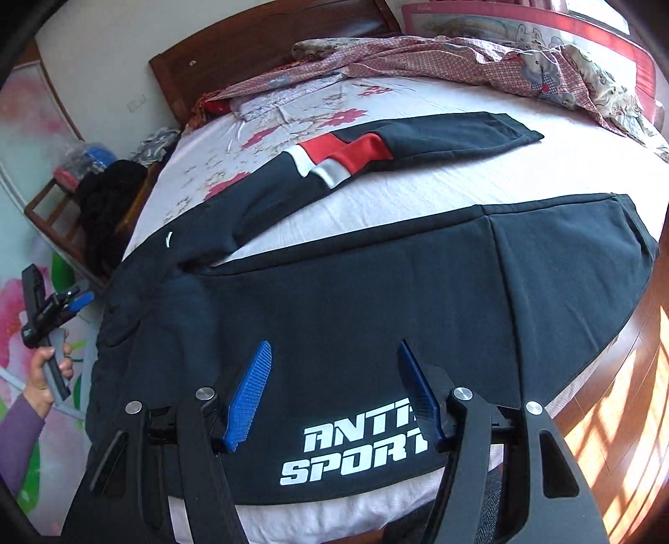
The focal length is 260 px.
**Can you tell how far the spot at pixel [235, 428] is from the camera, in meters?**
about 0.069 meters

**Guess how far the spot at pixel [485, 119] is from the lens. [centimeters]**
about 35.2 centimeters

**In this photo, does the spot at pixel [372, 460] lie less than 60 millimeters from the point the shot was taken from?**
no

